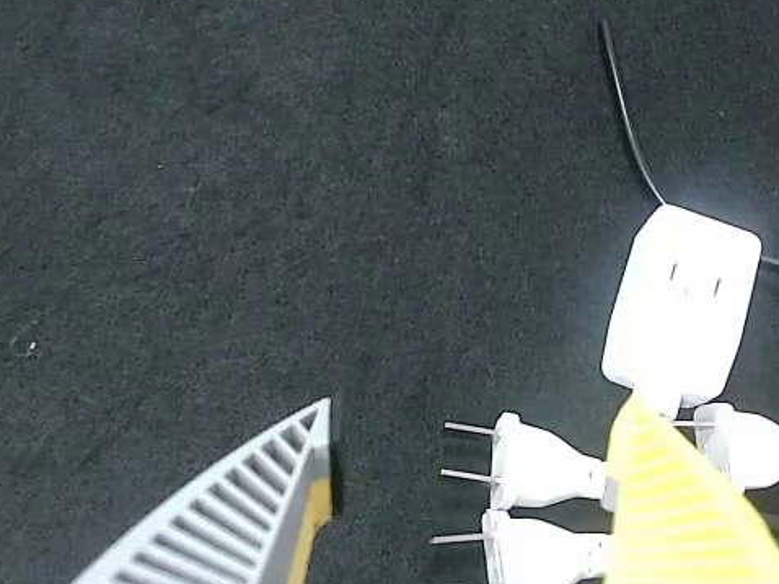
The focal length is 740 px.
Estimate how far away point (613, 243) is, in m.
0.216
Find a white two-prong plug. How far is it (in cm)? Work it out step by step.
Location: (748, 449)
Endpoints: (754, 487), (771, 422)
Size in the image = sqrt((771 - 754)^2 + (487 - 422)^2) = 67 px
Real size ≈ 1.7 cm
Depth = focal length * real size / size in the image = 740 * 1.7 / 67 = 18.8 cm
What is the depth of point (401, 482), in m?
0.191
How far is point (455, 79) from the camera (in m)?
0.234
